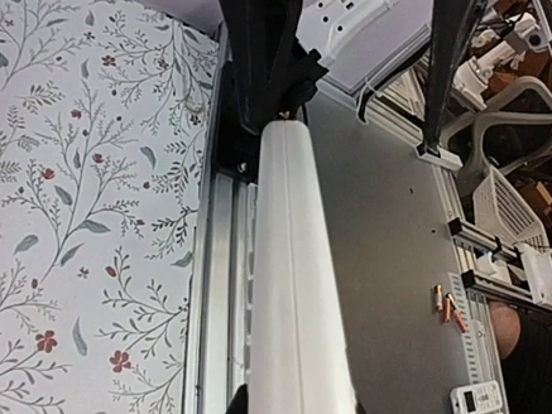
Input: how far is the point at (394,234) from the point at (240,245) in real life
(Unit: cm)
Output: 28.8
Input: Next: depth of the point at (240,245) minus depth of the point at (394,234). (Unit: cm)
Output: -18.5
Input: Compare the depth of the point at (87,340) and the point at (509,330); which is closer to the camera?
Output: point at (87,340)
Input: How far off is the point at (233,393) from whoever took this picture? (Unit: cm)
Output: 37.0
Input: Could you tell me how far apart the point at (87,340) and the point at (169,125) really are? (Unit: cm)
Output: 26.3
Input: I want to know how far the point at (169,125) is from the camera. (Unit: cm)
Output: 48.2
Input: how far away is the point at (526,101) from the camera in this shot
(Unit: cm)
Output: 147.3
